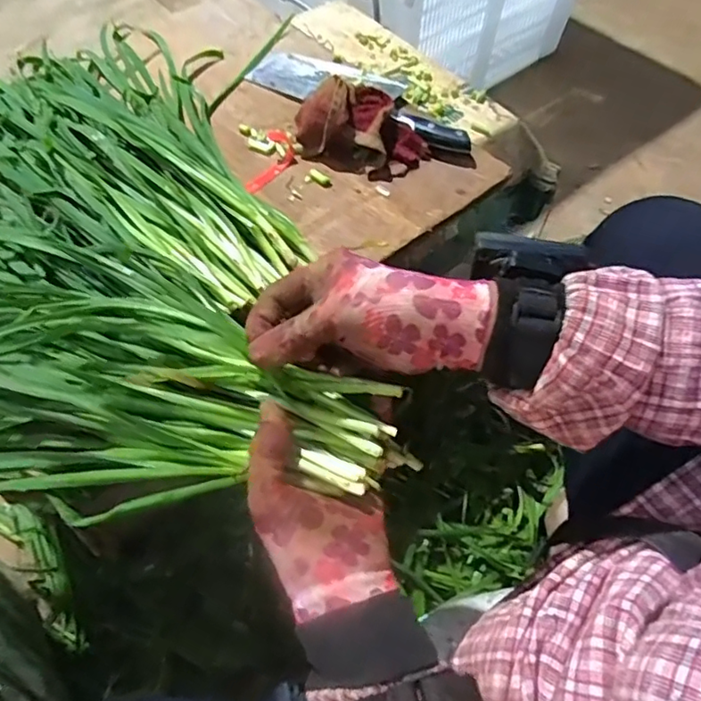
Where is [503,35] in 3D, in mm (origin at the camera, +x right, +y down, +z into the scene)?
(324, -667, 1184)

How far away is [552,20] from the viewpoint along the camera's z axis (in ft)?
4.133

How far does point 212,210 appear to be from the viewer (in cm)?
48.9

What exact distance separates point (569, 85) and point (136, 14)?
1.206m

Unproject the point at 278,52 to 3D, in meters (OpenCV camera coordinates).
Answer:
(-0.089, -0.370, 0.695)

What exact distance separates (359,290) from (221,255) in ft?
0.639

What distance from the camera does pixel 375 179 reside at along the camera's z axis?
22.15 inches

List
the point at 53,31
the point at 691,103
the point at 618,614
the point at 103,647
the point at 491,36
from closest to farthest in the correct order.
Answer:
the point at 618,614
the point at 103,647
the point at 491,36
the point at 691,103
the point at 53,31

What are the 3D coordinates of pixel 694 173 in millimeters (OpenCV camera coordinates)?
(706, -364, 1149)

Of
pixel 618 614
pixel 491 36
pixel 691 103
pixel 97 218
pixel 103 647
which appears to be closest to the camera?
pixel 618 614

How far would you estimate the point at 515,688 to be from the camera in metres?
0.320

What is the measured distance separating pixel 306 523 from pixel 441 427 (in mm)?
404

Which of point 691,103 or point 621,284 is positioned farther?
point 691,103

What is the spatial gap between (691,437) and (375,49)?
2.004ft

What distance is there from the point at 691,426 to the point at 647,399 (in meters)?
0.031

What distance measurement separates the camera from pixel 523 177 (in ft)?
2.246

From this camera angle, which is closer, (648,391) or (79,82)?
(648,391)

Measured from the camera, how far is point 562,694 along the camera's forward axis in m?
0.298

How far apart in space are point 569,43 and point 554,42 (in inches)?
2.89

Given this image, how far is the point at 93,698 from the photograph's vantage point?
61.8 centimetres

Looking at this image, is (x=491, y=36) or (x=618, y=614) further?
(x=491, y=36)

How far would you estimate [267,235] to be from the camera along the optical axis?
0.481m

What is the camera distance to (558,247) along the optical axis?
35.1 centimetres
